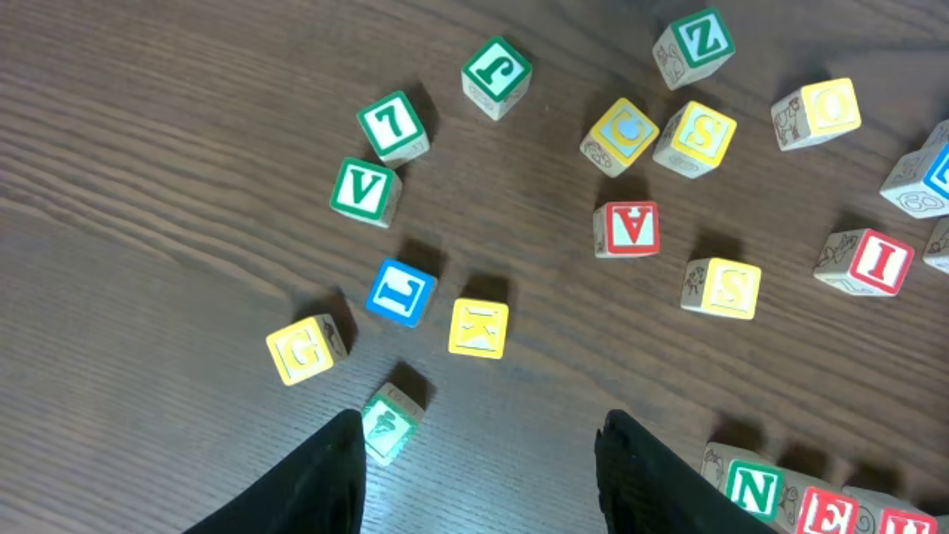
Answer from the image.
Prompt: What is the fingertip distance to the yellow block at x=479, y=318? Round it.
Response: Around 17cm.

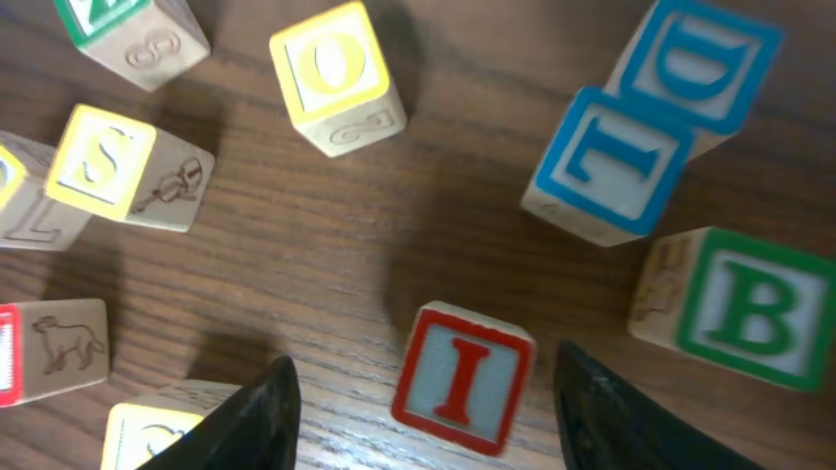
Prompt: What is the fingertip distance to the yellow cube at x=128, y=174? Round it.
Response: Around 10cm.

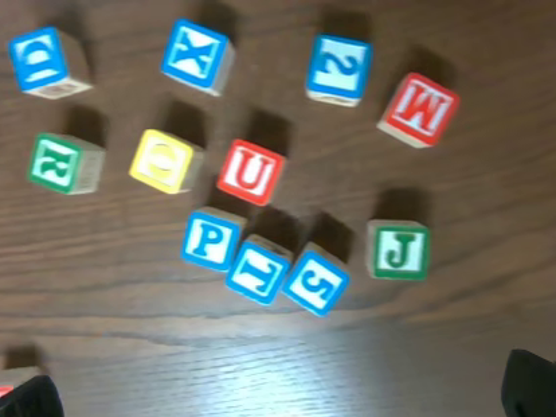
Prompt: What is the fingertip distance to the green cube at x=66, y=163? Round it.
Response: Around 22cm.

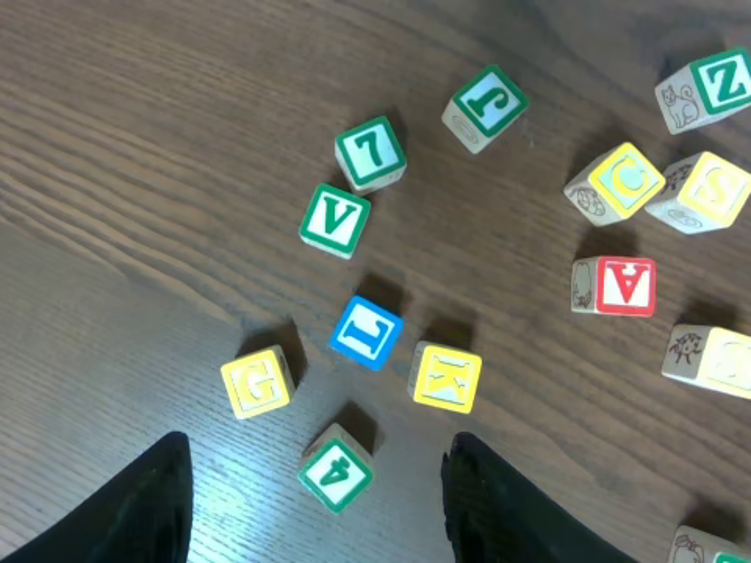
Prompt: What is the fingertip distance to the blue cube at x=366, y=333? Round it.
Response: Around 17cm.

